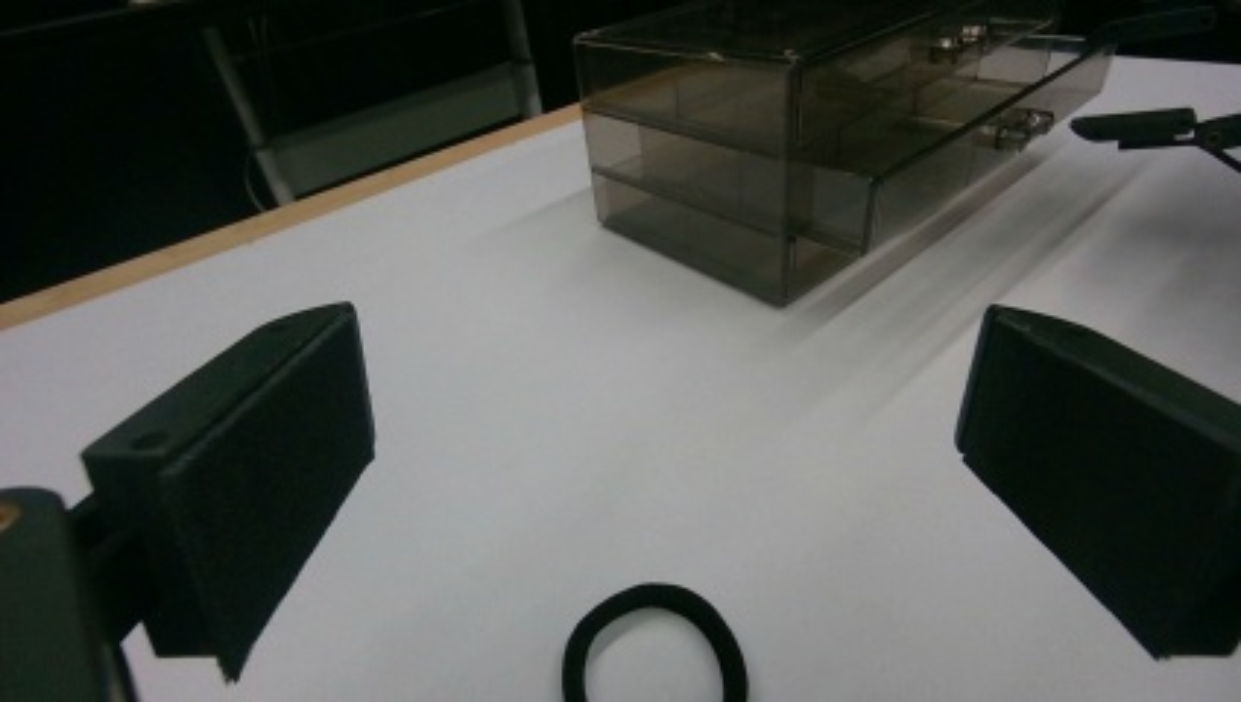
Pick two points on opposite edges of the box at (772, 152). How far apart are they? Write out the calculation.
True span ≈ 21.0 cm
Opposite edges: (589, 152), (1014, 152)
Apparent span = 1014 - 589 = 425 px
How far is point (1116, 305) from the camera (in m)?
0.264
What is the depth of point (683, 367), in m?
0.264
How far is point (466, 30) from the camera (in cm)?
204.3
